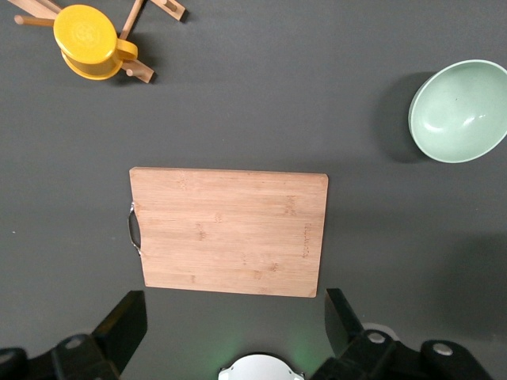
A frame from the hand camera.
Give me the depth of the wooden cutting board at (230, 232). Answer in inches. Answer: 21.3in
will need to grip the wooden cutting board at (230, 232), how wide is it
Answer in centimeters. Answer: 32.7cm
